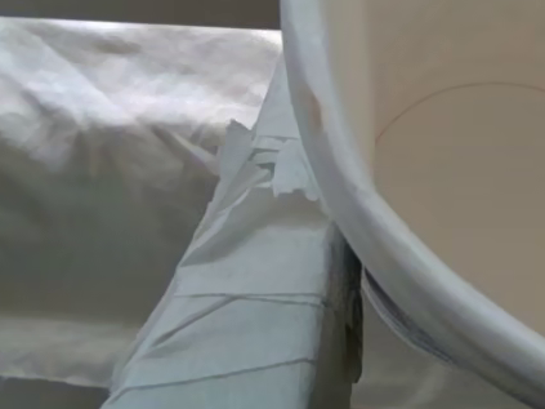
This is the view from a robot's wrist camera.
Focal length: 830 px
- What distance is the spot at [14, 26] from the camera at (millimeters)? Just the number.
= 783
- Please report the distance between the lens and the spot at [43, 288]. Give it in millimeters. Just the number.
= 831
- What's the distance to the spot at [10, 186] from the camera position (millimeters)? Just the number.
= 792
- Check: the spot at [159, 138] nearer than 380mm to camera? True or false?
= False
